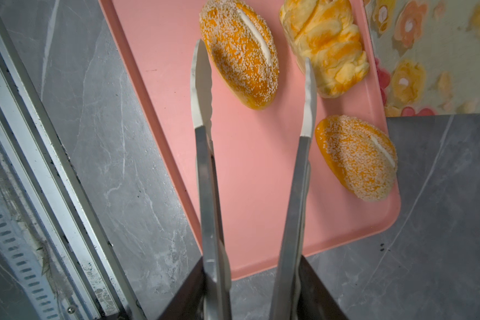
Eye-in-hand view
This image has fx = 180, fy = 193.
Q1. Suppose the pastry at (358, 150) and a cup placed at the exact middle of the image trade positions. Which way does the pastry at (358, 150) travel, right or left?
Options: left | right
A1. left

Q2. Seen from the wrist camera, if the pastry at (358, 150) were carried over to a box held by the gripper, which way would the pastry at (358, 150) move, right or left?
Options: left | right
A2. left

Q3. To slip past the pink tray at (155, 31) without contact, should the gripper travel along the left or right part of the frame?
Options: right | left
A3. right

